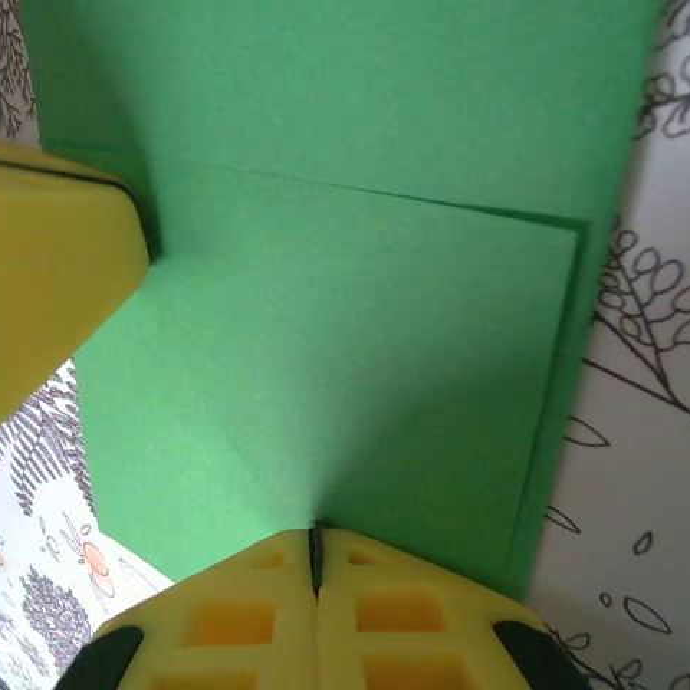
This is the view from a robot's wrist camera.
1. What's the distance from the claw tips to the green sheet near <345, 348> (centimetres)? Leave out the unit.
3.9
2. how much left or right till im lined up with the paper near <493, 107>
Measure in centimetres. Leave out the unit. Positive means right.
1.7
